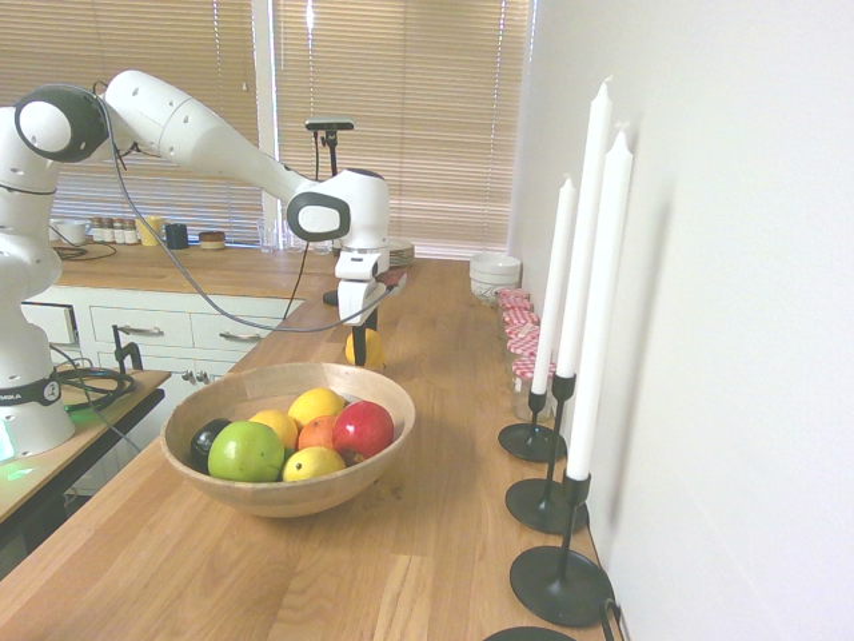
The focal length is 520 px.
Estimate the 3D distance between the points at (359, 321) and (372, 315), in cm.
13.0
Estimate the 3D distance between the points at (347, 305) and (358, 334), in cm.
8.8
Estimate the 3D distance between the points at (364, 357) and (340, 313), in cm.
12.3
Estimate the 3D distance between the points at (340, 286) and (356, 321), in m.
0.064
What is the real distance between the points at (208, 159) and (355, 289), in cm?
31.8
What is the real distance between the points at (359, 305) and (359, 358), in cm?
14.0
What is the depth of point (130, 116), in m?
0.807
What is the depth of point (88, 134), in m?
0.782
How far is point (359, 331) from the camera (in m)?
0.951
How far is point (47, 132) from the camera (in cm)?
75.5
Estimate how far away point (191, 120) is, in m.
0.821
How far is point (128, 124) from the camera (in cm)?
81.6
